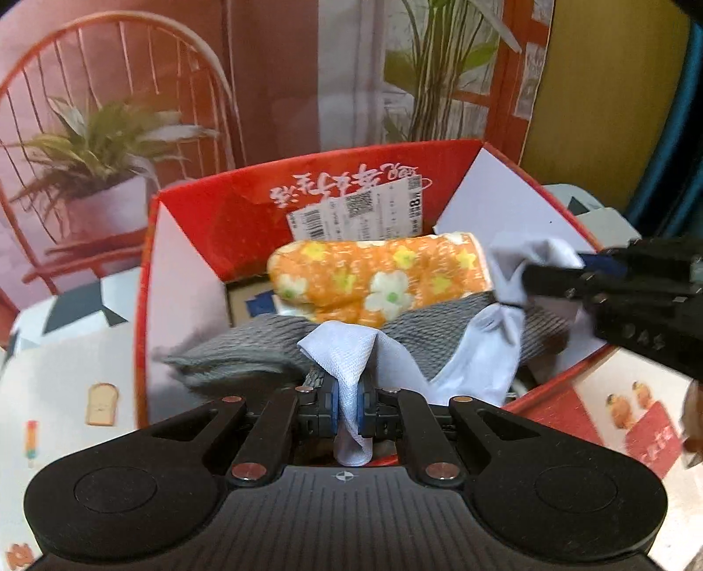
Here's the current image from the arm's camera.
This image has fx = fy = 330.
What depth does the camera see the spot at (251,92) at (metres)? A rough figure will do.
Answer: 0.34
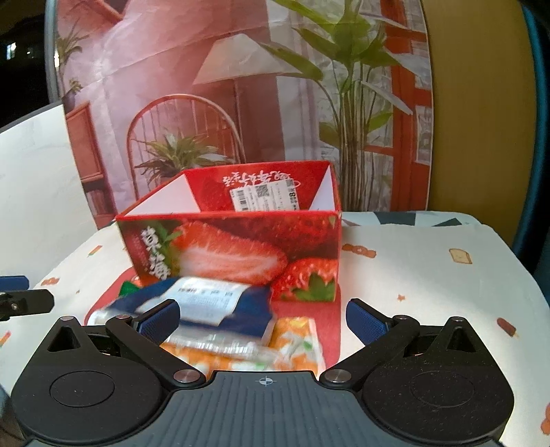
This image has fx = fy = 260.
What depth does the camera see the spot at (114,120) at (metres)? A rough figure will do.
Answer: 0.68
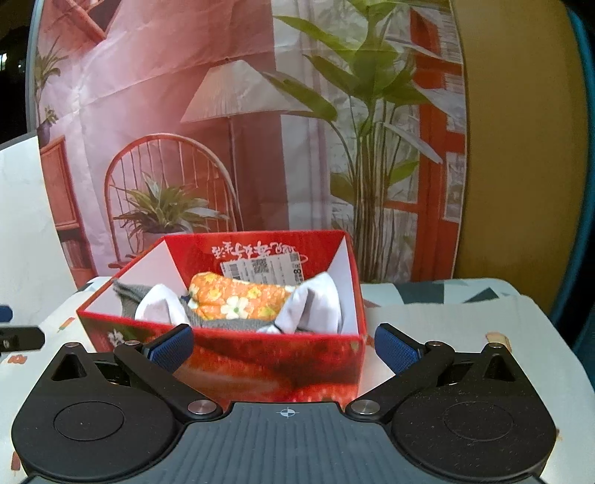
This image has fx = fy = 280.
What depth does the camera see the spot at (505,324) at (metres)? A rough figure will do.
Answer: 0.33
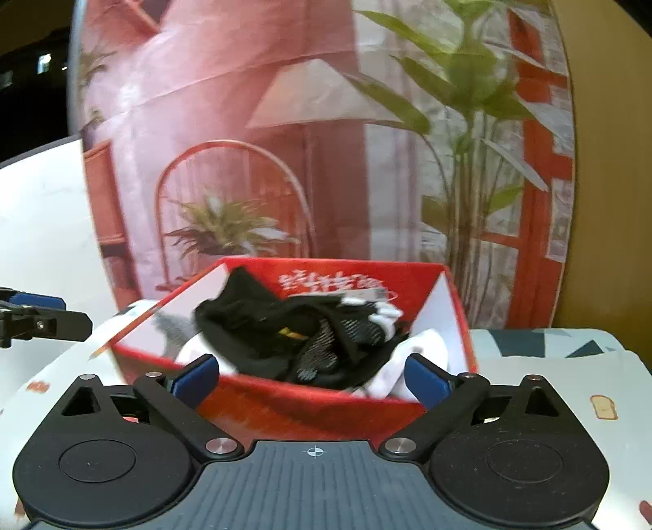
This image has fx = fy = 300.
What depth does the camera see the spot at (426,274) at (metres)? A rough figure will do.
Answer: 0.35
